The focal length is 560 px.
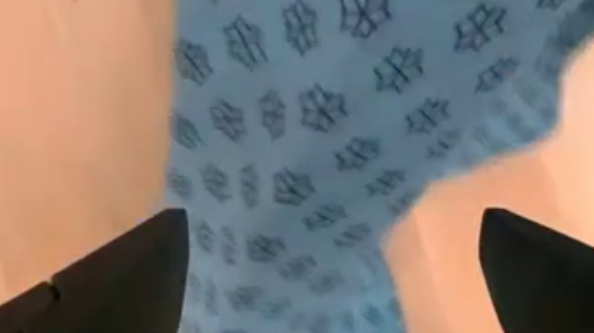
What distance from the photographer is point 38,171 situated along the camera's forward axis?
235 millimetres

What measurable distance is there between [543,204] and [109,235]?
0.777 ft

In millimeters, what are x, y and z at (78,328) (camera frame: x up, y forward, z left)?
(-18, 62, 24)

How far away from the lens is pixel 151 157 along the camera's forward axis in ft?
0.822

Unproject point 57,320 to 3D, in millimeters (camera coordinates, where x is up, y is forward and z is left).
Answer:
(-17, 64, 27)

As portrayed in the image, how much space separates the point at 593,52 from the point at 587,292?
31.3 centimetres

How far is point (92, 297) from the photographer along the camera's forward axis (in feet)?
0.226

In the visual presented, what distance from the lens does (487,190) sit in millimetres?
311

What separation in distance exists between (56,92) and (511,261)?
20.5 centimetres

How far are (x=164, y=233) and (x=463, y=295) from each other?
0.247 meters

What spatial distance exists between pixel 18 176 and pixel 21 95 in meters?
0.034

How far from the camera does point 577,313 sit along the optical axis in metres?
0.079

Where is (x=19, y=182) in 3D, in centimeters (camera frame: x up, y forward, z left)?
(-0.6, 23.2, 11.6)

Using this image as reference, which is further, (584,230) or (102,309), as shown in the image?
(584,230)

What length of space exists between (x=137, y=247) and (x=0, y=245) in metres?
0.176

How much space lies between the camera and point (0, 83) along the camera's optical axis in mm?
231

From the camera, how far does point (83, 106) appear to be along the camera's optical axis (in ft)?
0.793

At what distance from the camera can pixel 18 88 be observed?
0.233 metres

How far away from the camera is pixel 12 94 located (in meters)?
0.232
